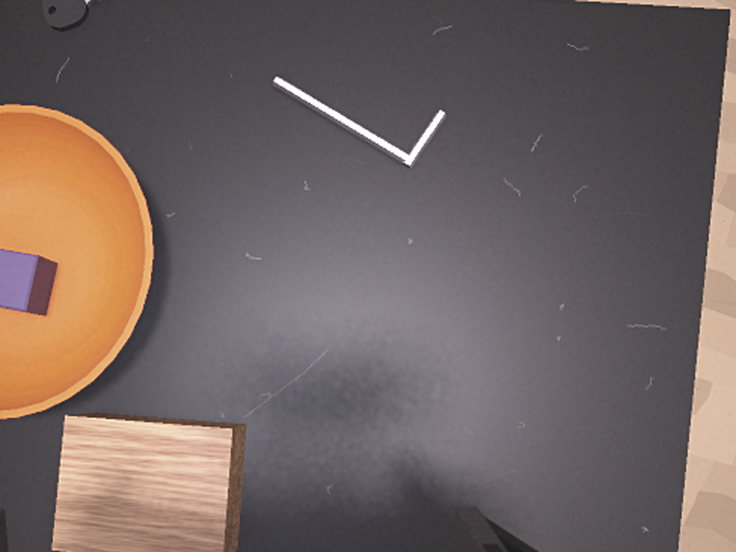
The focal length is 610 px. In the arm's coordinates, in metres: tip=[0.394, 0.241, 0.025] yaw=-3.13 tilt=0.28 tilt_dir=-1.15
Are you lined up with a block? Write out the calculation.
Block: pixel (150, 489)
Where the gripper would land: (291, 464)
Offset right in the image ≈ -0.049 m
Offset up in the image ≈ -0.005 m
Image right, in the arm's axes = (cos(yaw), sin(yaw)) = (cos(-3.13), sin(-3.13)) = (-1.000, -0.012)
Image up, in the arm's axes = (-sin(yaw), cos(yaw)) = (0.012, -1.000)
Move = offset right * image right + offset up * image up = -0.049 * (-1.000, -0.012) + (-0.005) * (0.012, -1.000) = (0.049, 0.006) m
Target = tip + move = (0.394, 0.241) + (0.049, 0.006) = (0.443, 0.247) m
Distance to move = sqrt(0.049^2 + 0.006^2) = 0.049 m
Lined up (within 0.02 m)? 0.049 >= 0.02, so no
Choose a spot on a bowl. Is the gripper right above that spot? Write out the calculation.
Bowl: pixel (11, 205)
Where the gripper would land: (291, 464)
Offset right in the image ≈ -0.123 m
Offset up in the image ≈ 0.112 m
Image right, in the arm's axes = (cos(yaw), sin(yaw)) = (cos(-3.13), sin(-3.13)) = (-1.000, -0.012)
Image up, in the arm's axes = (-sin(yaw), cos(yaw)) = (0.012, -1.000)
Move = offset right * image right + offset up * image up = -0.123 * (-1.000, -0.012) + 0.112 * (0.012, -1.000) = (0.124, -0.111) m
Target = tip + move = (0.394, 0.241) + (0.124, -0.111) = (0.518, 0.130) m
Distance to move = sqrt(0.124^2 + (-0.111)^2) = 0.166 m
Lined up (within 0.02 m)? 0.166 >= 0.02, so no
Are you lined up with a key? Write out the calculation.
Key: pixel (79, 0)
Where the gripper would land: (291, 464)
Offset right in the image ≈ -0.094 m
Offset up in the image ≈ 0.206 m
Image right, in the arm's axes = (cos(yaw), sin(yaw)) = (cos(-3.13), sin(-3.13)) = (-1.000, -0.012)
Image up, in the arm's axes = (-sin(yaw), cos(yaw)) = (0.012, -1.000)
Move = offset right * image right + offset up * image up = -0.094 * (-1.000, -0.012) + 0.206 * (0.012, -1.000) = (0.096, -0.205) m
Target = tip + move = (0.394, 0.241) + (0.096, -0.205) = (0.490, 0.036) m
Distance to move = sqrt(0.096^2 + (-0.205)^2) = 0.226 m
Lined up (within 0.02 m)? 0.226 >= 0.02, so no
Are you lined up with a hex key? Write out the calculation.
Hex key: pixel (361, 130)
Where the gripper would land: (291, 464)
Offset right in the image ≈ 0.032 m
Offset up in the image ≈ 0.137 m
Image right, in the arm's axes = (cos(yaw), sin(yaw)) = (cos(-3.13), sin(-3.13)) = (-1.000, -0.012)
Image up, in the arm's axes = (-sin(yaw), cos(yaw)) = (0.012, -1.000)
Move = offset right * image right + offset up * image up = 0.032 * (-1.000, -0.012) + 0.137 * (0.012, -1.000) = (-0.030, -0.137) m
Target = tip + move = (0.394, 0.241) + (-0.030, -0.137) = (0.364, 0.104) m
Distance to move = sqrt((-0.030)^2 + (-0.137)^2) = 0.140 m
Lined up (within 0.02 m)? 0.140 >= 0.02, so no
